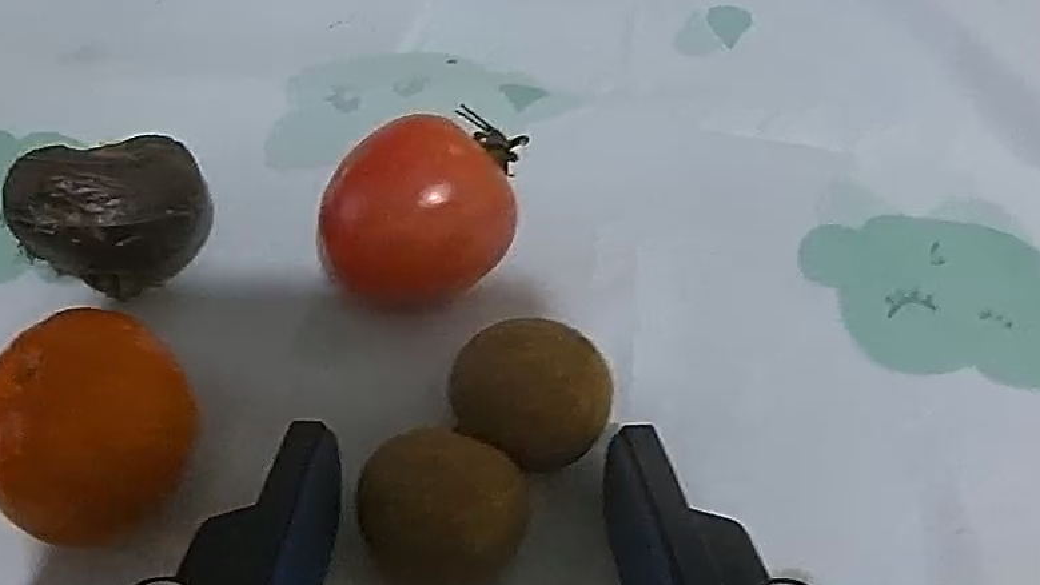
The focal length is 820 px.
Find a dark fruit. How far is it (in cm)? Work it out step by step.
Location: (438, 505)
Edge pixels: (359, 485), (519, 546)
Size in the image = √((519 − 359)² + (546 − 485)²) = 171 px
True size ≈ 2.4 cm
Depth = focal length × true size / size in the image = 820 × 2.4 / 171 = 11.5 cm
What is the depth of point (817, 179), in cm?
16.5
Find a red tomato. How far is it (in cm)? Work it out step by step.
Location: (415, 215)
Edge pixels: (321, 201), (516, 217)
Size in the image = √((516 − 321)² + (217 − 201)²) = 196 px
True size ≈ 3.3 cm
Depth = focal length × true size / size in the image = 820 × 3.3 / 196 = 13.8 cm
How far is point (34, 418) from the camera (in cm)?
10.6
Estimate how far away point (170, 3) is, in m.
0.220
